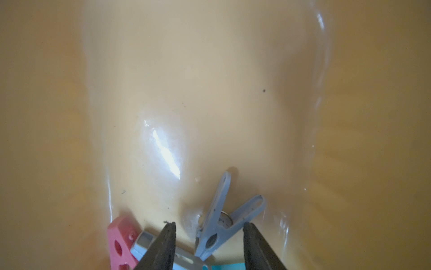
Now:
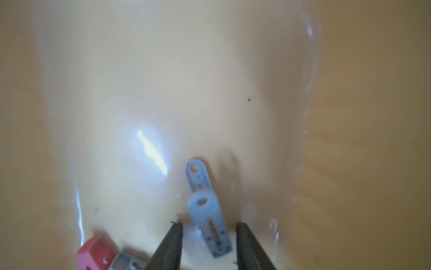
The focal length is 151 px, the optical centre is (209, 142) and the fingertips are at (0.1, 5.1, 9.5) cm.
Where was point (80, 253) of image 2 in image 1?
[110, 228]
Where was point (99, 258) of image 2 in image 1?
[125, 235]
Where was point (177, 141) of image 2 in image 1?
[196, 131]
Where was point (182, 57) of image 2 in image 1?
[202, 53]
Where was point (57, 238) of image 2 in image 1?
[91, 213]
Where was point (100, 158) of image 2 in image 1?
[129, 143]
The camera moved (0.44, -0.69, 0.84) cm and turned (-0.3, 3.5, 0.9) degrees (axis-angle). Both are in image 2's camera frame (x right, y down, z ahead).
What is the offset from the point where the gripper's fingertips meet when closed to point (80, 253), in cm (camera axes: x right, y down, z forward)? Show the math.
Same point in image 1: (110, 228)
Lens distortion: small
Without the rotation = (110, 228) rotated by (0.3, -3.5, -0.9) degrees = (98, 232)
Parallax in y = 232 - 253 = -21 px
Pixels from centre = 232 - 142 = 90 px
Depth = (focal length * move down - pixels from centre * move ahead) / parallax = (151 * (-0.69) - 90 * 0.84) / (-21) = (-104.19 - 75.6) / (-21) = -179.79 / (-21) = 8.6 cm
Right of the camera ≈ -7.3 cm
Down from the camera ≈ 5.9 cm
Offset = (right, down, depth) - fingertips = (-7.3, 5.9, 8.6) - (0.1, 5.1, 9.5) = (-7.4, 0.8, -0.9) cm
Is that point where the fingertips would close? no
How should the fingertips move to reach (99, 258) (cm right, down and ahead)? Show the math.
Same point in image 1: (125, 235)
Lens distortion: small
Without the rotation = (125, 235) rotated by (0.3, -3.5, -0.9) degrees = (114, 239)
Parallax in y = 239 - 258 = -19 px
Pixels from centre = 239 - 142 = 97 px
Depth = (focal length * move down - pixels from centre * move ahead) / parallax = (151 * (-0.69) - 97 * 0.84) / (-19) = (-104.19 - 81.48) / (-19) = -185.67 / (-19) = 9.8 cm
Right of the camera ≈ -7.1 cm
Down from the camera ≈ 7.0 cm
Offset = (right, down, depth) - fingertips = (-7.1, 7.0, 9.8) - (0.1, 5.1, 9.5) = (-7.2, 1.9, 0.3) cm
Is that point where the fingertips would close? no
